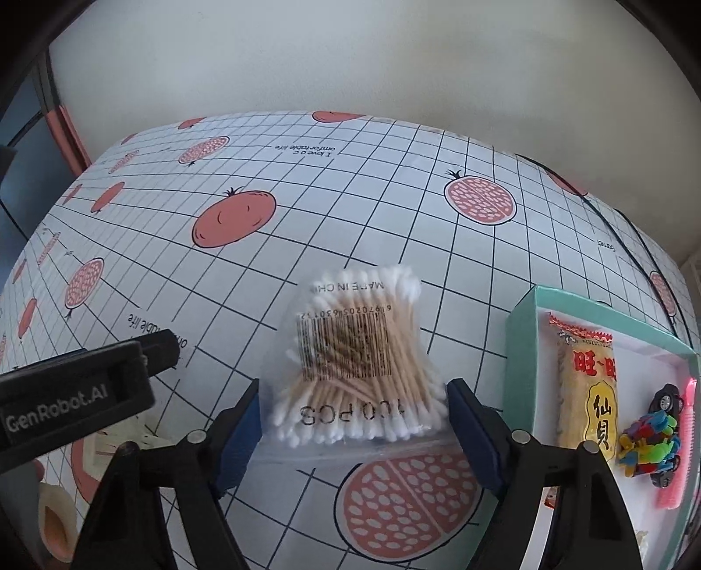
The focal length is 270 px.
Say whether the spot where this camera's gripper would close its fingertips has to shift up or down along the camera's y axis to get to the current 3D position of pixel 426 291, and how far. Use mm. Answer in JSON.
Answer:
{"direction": "up", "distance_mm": 46}

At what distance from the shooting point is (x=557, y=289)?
0.358ft

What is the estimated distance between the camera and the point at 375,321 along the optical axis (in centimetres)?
10.5

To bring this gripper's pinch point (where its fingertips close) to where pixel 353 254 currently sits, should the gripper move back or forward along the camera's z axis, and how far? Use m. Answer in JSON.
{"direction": "forward", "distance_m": 0.033}

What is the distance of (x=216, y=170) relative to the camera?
227 millimetres

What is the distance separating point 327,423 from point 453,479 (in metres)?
0.066

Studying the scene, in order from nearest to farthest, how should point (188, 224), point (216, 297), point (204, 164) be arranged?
point (216, 297) < point (188, 224) < point (204, 164)

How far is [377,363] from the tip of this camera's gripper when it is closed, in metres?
0.034

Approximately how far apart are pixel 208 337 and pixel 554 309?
194mm

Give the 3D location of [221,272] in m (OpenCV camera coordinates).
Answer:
(-0.086, -0.024, 0.159)

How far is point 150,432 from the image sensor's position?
0.108m

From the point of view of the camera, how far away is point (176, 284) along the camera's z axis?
0.513 feet

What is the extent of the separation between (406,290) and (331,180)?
0.451 feet

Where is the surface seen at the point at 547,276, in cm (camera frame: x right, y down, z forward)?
(13.5, -2.3, 15.3)

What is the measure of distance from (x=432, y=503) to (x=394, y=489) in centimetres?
2.0

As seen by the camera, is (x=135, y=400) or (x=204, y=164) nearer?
(x=135, y=400)

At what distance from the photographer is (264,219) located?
0.182m

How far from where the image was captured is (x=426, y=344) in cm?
13.3

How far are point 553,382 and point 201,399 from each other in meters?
0.188

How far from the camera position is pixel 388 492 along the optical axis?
9.9 centimetres

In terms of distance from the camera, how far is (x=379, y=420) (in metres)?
0.094

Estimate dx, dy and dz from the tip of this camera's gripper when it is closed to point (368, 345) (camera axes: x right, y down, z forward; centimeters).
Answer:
(0.4, -2.3, -2.7)

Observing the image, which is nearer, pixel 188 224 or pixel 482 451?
pixel 482 451

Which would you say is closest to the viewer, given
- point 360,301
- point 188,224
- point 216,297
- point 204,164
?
point 360,301

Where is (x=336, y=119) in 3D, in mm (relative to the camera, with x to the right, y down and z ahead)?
(-22, -230, 268)

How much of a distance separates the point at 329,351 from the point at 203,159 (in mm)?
293

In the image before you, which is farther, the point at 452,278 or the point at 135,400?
the point at 452,278
